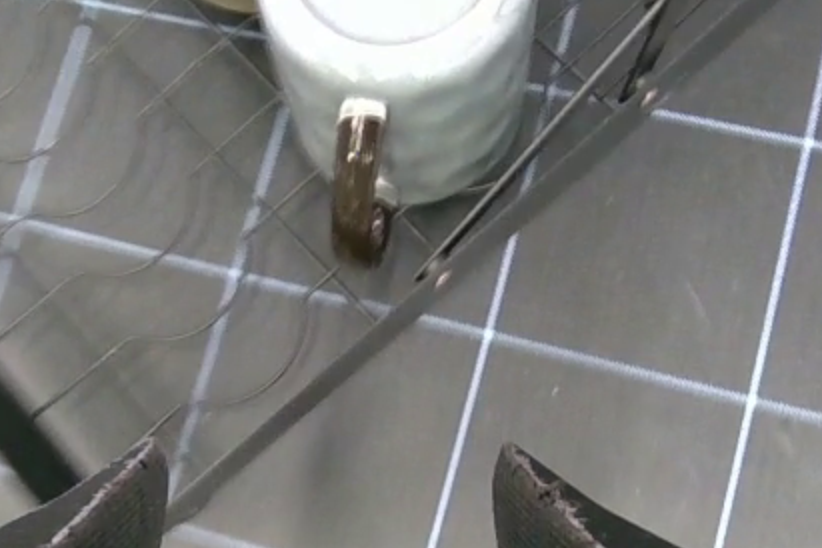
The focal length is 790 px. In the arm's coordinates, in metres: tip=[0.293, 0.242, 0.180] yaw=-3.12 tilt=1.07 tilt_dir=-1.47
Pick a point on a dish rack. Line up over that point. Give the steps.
Dish rack: pixel (41, 141)
Going straight down, the gripper lands at: (394, 494)
Gap right in the picture ≈ -0.158 m
Gap up in the picture ≈ 0.155 m
Picture right, in the arm's axes = (cos(yaw), sin(yaw)) = (cos(-3.12), sin(-3.12)) = (-1.000, -0.022)
Picture up, in the arm's axes = (-sin(yaw), cos(yaw)) = (0.022, -1.000)
Move = gap right * picture right + gap up * picture up = -0.158 * (-1.000, -0.022) + 0.155 * (0.022, -1.000) = (0.161, -0.152) m
New position = tip + move = (0.293, 0.242) + (0.161, -0.152) = (0.454, 0.090) m
Length of the move = sqrt(0.161^2 + (-0.152)^2) = 0.221 m
Lined up to begin with (within 0.02 m)? 0.221 >= 0.02, so no
